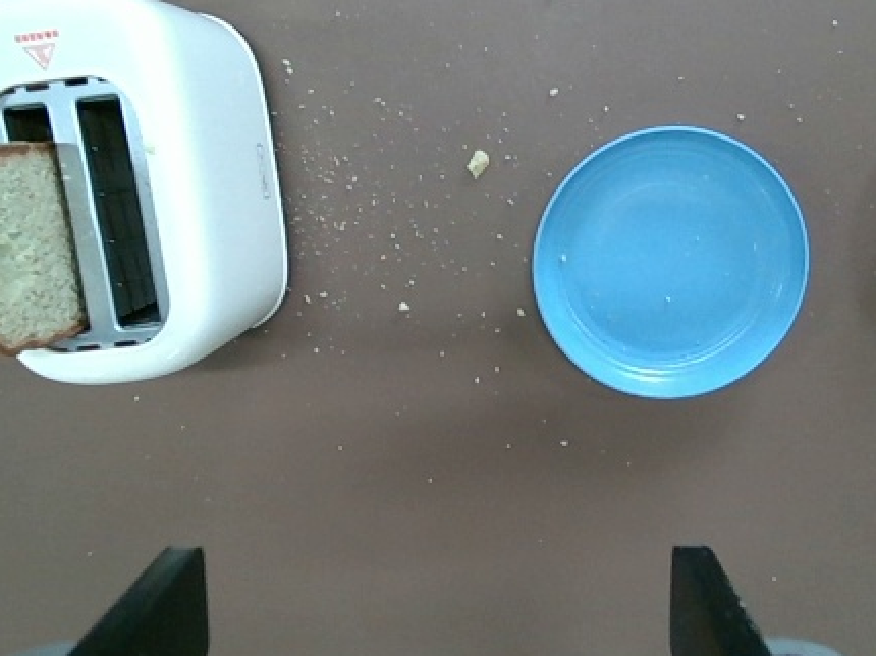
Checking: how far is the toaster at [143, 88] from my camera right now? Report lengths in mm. 420 mm
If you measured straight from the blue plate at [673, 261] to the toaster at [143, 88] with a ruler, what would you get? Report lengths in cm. 36.9 cm
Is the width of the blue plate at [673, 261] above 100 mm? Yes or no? yes
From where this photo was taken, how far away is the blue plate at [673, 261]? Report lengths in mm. 580 mm
